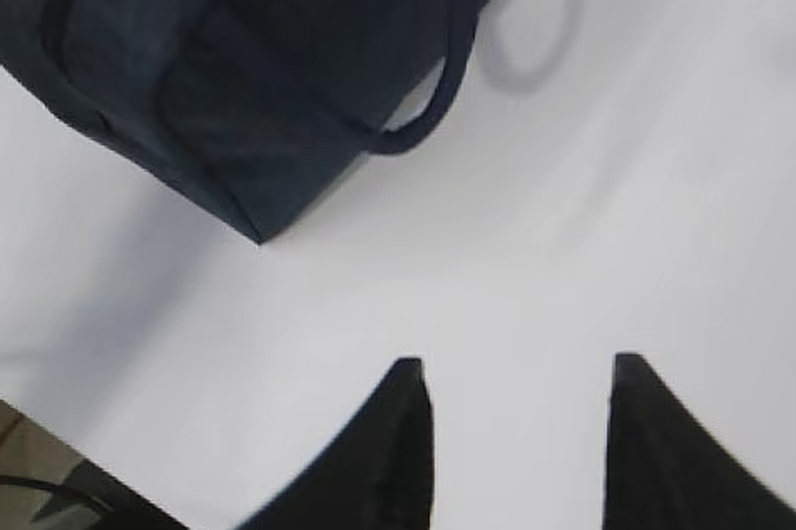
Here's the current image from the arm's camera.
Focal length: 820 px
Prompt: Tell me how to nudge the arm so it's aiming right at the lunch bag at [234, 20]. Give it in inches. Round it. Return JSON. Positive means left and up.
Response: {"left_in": 4, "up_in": 1}

